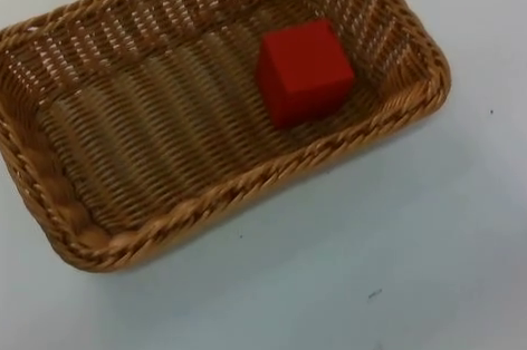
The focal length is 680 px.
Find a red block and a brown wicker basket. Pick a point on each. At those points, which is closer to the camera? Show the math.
Red block: at (305, 73), depth ~ 45.9 cm
Brown wicker basket: at (118, 99), depth ~ 51.4 cm
Compare the depths: 45.9 < 51.4
Closer to the camera: red block
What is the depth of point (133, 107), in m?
0.512
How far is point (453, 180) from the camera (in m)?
0.504
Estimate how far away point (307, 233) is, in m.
0.489
